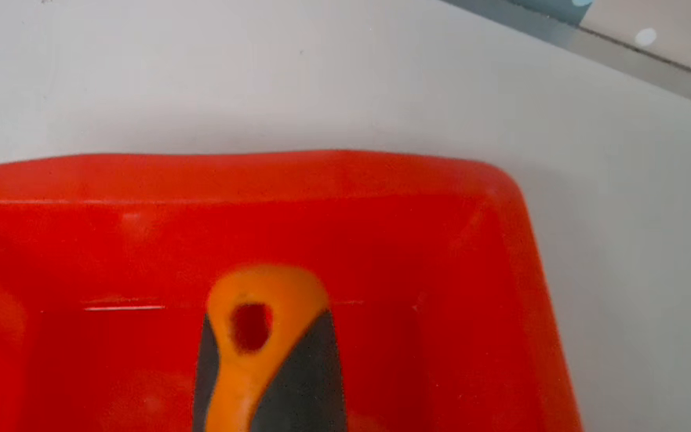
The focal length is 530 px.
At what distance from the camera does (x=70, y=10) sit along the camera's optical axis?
213 mm

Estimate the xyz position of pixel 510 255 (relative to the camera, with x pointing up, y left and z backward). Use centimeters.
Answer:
(-0.8, -3.3, -11.5)

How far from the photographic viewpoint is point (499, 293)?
0.118 metres

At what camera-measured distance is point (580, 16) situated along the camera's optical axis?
270 millimetres

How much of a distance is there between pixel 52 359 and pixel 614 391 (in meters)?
0.167

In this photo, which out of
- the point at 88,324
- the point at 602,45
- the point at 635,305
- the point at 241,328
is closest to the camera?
the point at 241,328

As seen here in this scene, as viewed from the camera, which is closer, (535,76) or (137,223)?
(137,223)

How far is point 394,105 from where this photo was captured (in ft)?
0.688

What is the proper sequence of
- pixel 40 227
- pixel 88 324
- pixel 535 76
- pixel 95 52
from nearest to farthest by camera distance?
pixel 40 227
pixel 88 324
pixel 95 52
pixel 535 76

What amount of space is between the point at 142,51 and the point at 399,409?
0.524 feet

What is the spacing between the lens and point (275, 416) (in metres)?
0.074

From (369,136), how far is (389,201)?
8.4cm

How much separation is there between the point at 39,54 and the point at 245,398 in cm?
18.6

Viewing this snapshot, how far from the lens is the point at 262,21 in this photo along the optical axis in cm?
22.2

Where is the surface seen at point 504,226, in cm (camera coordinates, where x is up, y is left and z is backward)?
(-0.3, -3.3, -11.8)

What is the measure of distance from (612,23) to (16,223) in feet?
0.858

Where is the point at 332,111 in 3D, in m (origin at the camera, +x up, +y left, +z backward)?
(0.036, 0.007, -0.204)

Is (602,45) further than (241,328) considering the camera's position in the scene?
Yes

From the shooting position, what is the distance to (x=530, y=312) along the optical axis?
0.110 meters

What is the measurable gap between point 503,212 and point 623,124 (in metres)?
0.124

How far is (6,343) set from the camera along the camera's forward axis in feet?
0.413

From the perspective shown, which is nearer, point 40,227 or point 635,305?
point 40,227

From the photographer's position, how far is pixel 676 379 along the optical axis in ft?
0.566
